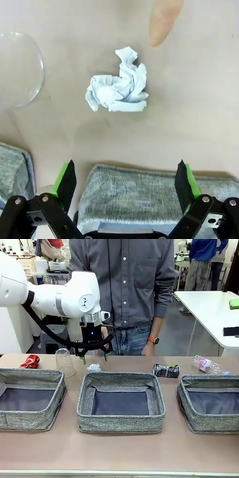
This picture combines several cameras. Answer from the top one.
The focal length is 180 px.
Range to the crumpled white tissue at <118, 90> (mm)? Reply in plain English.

The crumpled white tissue at <118, 90> appears at a camera distance of 196 mm.

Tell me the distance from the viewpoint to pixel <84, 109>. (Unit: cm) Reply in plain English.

The depth of pixel <84, 109> is 20.2 cm.

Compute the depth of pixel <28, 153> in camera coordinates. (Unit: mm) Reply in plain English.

Looking through the camera, pixel <28, 153> is about 209 mm away.

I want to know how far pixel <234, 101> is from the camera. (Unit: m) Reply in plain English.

The z-distance from the camera to pixel <234, 101> is 0.235 m.

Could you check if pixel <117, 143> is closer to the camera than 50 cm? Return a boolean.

true

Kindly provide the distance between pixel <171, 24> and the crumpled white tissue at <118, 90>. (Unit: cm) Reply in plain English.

The straight-line distance between pixel <171, 24> and the crumpled white tissue at <118, 90> is 9.9 cm.

